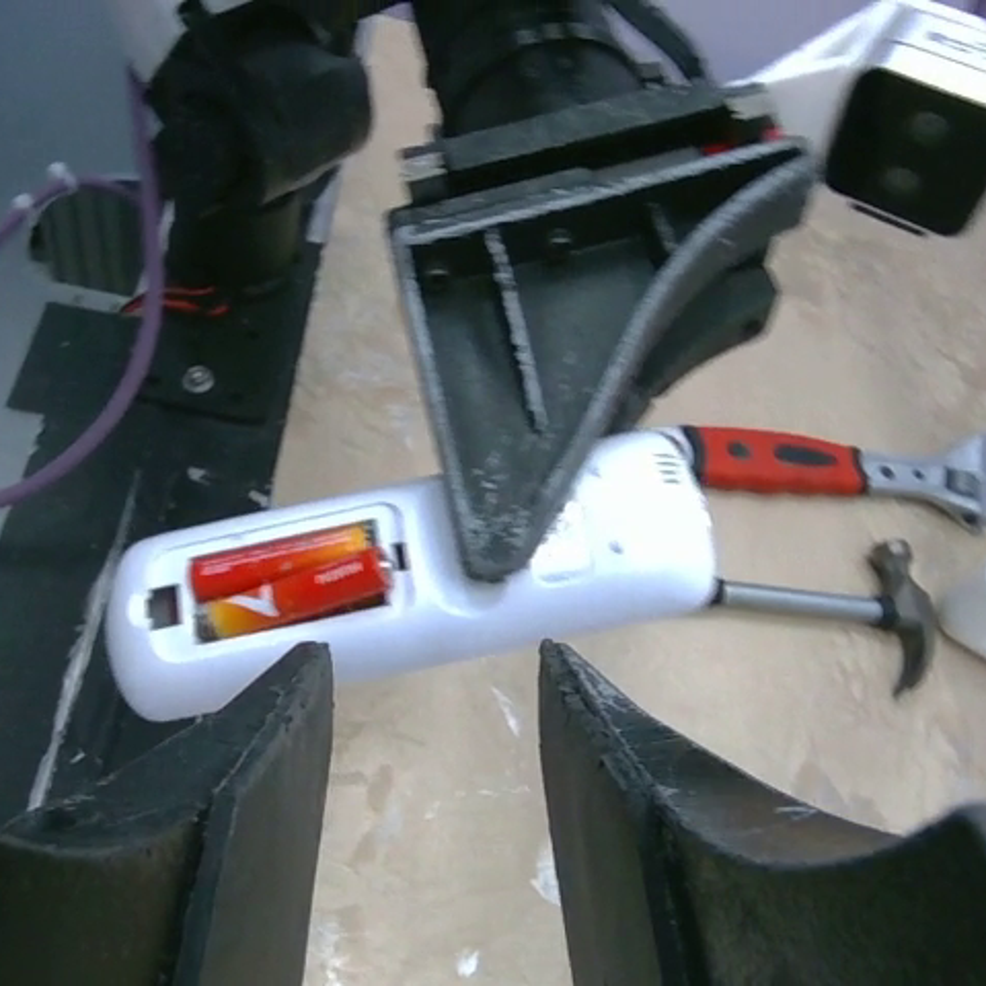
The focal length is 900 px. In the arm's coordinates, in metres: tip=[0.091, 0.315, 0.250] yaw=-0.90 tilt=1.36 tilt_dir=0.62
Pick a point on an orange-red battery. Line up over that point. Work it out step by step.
Orange-red battery: at (348, 584)
Spot straight below the gripper: (309, 877)
Offset right in the image ≈ -0.010 m (measured in the arm's xy plane; from this camera angle, the point appears right of the landing spot)
Offset up in the image ≈ 0.035 m
Image right, in the arm's axes = (cos(yaw), sin(yaw)) = (cos(-0.90), sin(-0.90)) = (0.622, -0.783)
Image up, in the arm's axes = (-sin(yaw), cos(yaw)) = (0.783, 0.622)
Move = offset right × image right + offset up × image up = -0.010 × (0.622, -0.783) + 0.035 × (0.783, 0.622) = (0.021, 0.030) m
Target = tip + move = (0.091, 0.315) + (0.021, 0.030) = (0.112, 0.345) m
Distance to move = √(0.021² + 0.030²) = 0.037 m
Lined up before moving (within 0.02 m)? 0.037 ≥ 0.02, so no
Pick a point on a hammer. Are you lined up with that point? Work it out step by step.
Hammer: at (898, 611)
Spot straight below the gripper: (309, 877)
Offset right in the image ≈ 0.285 m
Offset up in the image ≈ 0.130 m
Image right, in the arm's axes = (cos(yaw), sin(yaw)) = (cos(-0.90), sin(-0.90)) = (0.622, -0.783)
Image up, in the arm's axes = (-sin(yaw), cos(yaw)) = (0.783, 0.622)
Move = offset right × image right + offset up × image up = 0.285 × (0.622, -0.783) + 0.130 × (0.783, 0.622) = (0.279, -0.142) m
Target = tip + move = (0.091, 0.315) + (0.279, -0.142) = (0.370, 0.173) m
Distance to move = √(0.279² + (-0.142)²) = 0.313 m
Lined up (within 0.02 m)? 0.313 ≥ 0.02, so no
